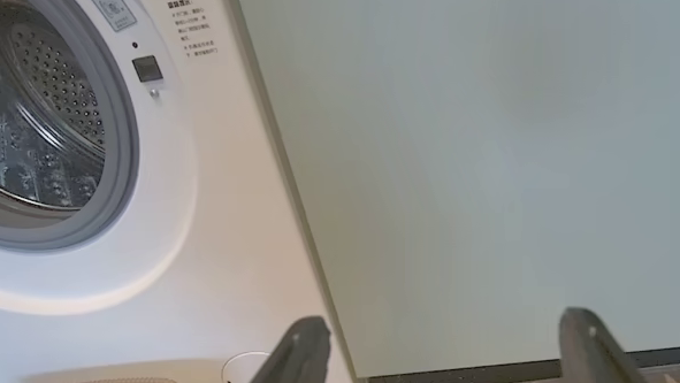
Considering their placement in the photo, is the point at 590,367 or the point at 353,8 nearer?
the point at 590,367

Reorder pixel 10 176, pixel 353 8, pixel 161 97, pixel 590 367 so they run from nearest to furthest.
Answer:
pixel 590 367 < pixel 353 8 < pixel 161 97 < pixel 10 176

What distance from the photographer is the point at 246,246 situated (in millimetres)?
647

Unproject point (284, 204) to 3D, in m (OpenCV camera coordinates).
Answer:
(-0.055, 0.014, 0.612)

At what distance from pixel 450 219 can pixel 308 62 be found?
0.205 m

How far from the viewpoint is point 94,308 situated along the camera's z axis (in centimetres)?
73.1

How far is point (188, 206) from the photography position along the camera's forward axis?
25.39 inches

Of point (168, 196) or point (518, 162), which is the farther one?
point (168, 196)

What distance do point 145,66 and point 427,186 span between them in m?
0.290

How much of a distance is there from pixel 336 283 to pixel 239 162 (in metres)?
0.168

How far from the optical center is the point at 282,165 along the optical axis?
598 millimetres

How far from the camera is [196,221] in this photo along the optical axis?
644 mm

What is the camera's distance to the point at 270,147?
0.585 meters

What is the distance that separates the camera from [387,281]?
0.635 metres

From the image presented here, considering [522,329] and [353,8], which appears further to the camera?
[522,329]

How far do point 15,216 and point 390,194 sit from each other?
44.8 cm

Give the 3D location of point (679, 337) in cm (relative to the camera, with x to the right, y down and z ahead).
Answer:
(39.9, 17.0, 59.9)

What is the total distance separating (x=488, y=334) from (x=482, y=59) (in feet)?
1.057

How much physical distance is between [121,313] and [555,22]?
1.922 ft

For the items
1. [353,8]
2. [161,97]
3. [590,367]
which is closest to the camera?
[590,367]

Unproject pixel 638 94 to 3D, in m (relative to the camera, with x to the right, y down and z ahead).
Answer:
(0.271, -0.091, 0.491)

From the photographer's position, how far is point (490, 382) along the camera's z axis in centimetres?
71.3

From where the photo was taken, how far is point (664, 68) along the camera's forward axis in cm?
47.7
